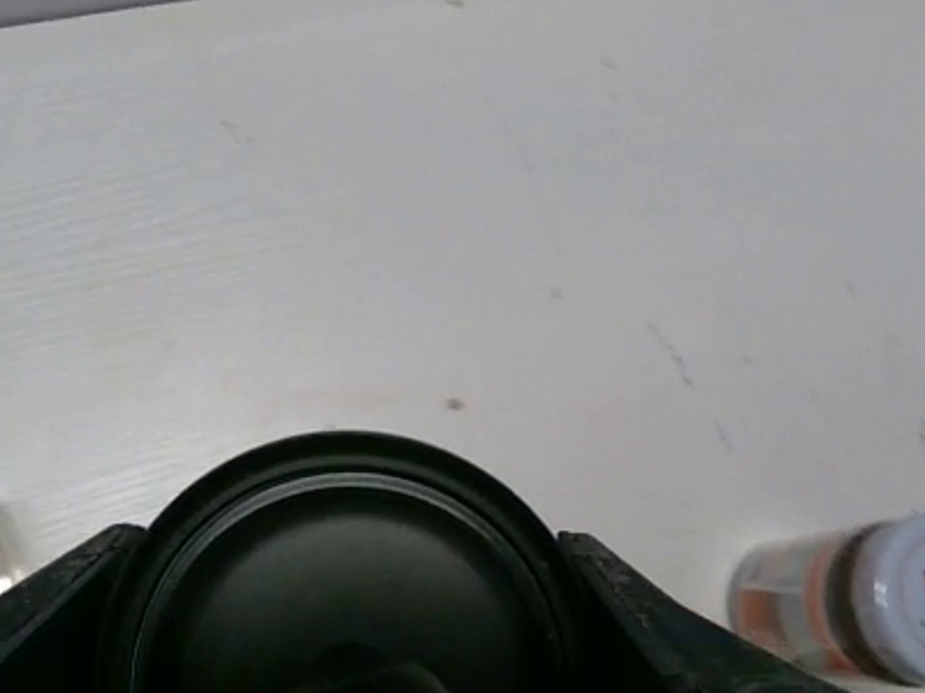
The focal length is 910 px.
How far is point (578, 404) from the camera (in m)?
0.409
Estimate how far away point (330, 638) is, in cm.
11.2
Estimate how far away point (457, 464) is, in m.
0.122
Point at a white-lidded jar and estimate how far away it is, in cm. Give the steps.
Pixel: (907, 601)
Endpoints: (879, 522), (879, 677)
Span in pixels = 677 - 522 = 155 px
Real span ≈ 5.5 cm
Depth = focal length · real span / span in pixels = 910 · 5.5 / 155 = 32.3 cm
